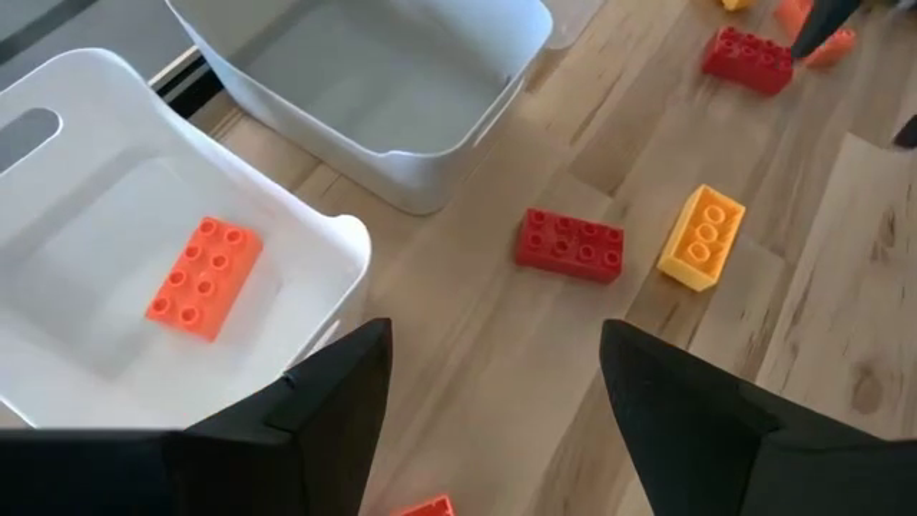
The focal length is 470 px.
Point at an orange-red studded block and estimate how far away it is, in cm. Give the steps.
Pixel: (205, 280)
Edges: (179, 329), (232, 226)
Span in pixels = sqrt((232 - 179)^2 + (329 - 226)^2) = 116 px
Real span: about 6.1 cm
Depth = focal length * real span / span in pixels = 470 * 6.1 / 116 = 24.7 cm
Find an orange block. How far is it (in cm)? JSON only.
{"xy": [828, 58], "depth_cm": 38.4}
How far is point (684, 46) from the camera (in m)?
0.382
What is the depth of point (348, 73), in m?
0.332
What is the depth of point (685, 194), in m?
0.328
